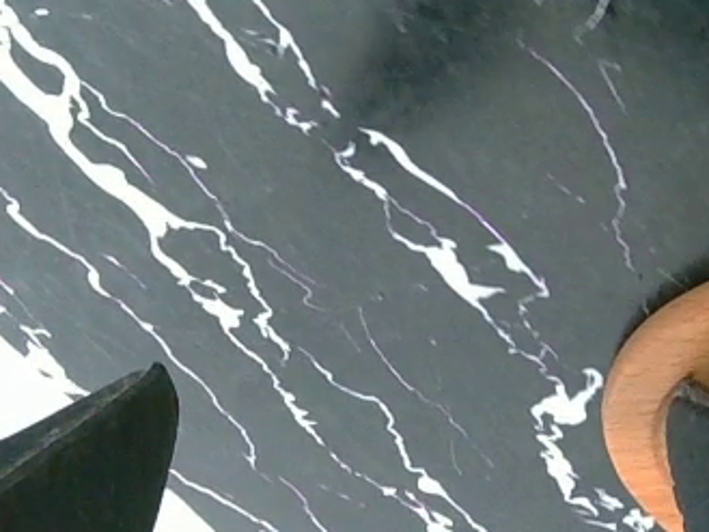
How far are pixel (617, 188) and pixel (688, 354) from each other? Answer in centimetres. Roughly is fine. 3 centimetres
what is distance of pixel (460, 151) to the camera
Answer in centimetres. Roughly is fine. 14 centimetres
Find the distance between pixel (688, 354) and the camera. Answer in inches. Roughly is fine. 5 inches
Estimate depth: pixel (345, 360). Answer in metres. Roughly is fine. 0.19 metres
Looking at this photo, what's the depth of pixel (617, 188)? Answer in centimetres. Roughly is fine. 13 centimetres
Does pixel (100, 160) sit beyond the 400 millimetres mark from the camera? no
